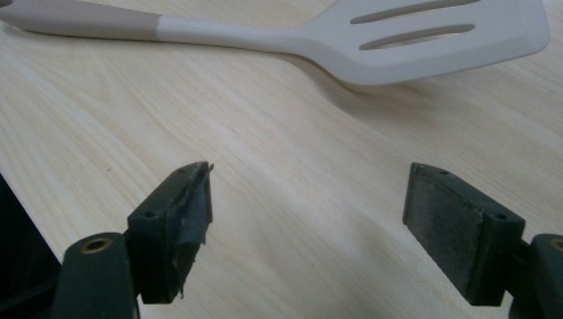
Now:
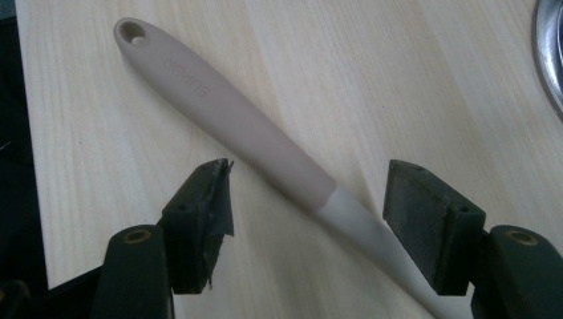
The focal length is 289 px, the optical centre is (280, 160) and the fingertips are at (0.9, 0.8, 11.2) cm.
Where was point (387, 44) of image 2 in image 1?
out of view
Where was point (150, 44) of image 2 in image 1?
[15, 1]
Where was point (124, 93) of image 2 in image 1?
[14, 46]
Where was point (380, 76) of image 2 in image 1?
out of view
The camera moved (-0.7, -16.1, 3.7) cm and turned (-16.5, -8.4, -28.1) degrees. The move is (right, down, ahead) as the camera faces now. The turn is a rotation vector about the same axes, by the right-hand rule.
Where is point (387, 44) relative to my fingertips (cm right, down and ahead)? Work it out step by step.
Match in image 1: out of view, so can't triangulate
Estimated depth ≈ 13.2 cm
Right of the camera = (x - centre x) · depth / focal length = (387 - 280) · 13.2 / 289 = 4.9 cm
Down from the camera = (y - centre y) · depth / focal length = (44 - 160) · 13.2 / 289 = -5.3 cm
Offset = (right, down, depth) - fingertips = (4.9, -5.3, 13.2) - (0.9, 0.8, 11.2) = (4.0, -6.1, 2.0) cm
Between the fingers? no
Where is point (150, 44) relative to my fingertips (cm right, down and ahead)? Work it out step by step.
Match in image 1: (15, 1)
Lens distortion: small
Without the rotation = (15, 1) rotated by (16.5, 8.4, 28.1) degrees = (160, -231)
Parallax in y = -231 - 44 = -275 px
Pixels from centre = -231 - 160 = -391 px
Depth = (focal length · move down - pixels from centre · move ahead) / parallax = (289 · (-16.1) - (-391) · 3.7) / (-275) = (-4652.9 - (-1446.7)) / (-275) = -3206.2 / (-275) = 11.7 cm
Right of the camera = (x - centre x) · depth / focal length = (150 - 280) · 11.7 / 289 = -5.3 cm
Down from the camera = (y - centre y) · depth / focal length = (44 - 160) · 11.7 / 289 = -4.7 cm
Offset = (right, down, depth) - fingertips = (-5.3, -4.7, 11.7) - (0.9, 0.8, 11.2) = (-6.2, -5.5, 0.5) cm
Between the fingers? no
